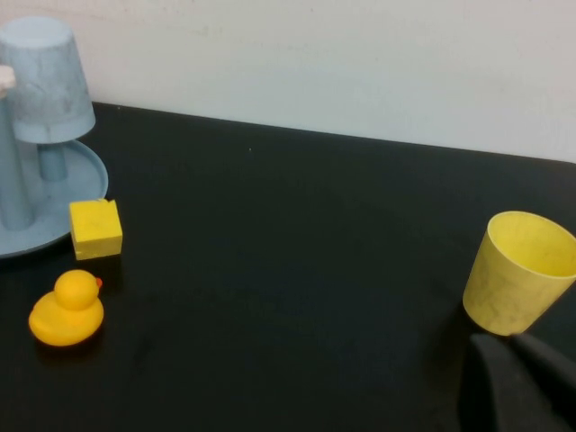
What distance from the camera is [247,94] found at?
55.2 centimetres

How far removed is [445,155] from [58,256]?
1.316ft

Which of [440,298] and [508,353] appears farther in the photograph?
[440,298]

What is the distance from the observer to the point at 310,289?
15.90 inches

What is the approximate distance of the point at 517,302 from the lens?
15.06 inches

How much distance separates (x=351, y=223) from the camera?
0.470 metres

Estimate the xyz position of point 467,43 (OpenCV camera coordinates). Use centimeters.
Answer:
(17.8, -17.1, 52.3)

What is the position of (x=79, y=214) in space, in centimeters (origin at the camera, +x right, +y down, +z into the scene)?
(-13.9, -0.5, 37.9)

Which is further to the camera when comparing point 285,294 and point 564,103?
point 564,103

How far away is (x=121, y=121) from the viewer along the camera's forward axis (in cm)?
52.8

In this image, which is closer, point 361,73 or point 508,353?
point 508,353

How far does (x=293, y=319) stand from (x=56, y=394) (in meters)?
0.156

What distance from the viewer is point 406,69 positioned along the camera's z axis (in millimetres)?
539

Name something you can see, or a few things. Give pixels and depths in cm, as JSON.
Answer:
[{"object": "yellow cup", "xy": [521, 270], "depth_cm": 36.6}, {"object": "stand", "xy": [77, 180], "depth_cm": 44.5}]

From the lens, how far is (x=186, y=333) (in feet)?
1.167

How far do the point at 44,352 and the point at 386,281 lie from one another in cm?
24.6

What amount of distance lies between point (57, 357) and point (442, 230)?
0.328 metres

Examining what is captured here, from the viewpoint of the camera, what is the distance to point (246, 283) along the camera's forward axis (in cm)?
39.7
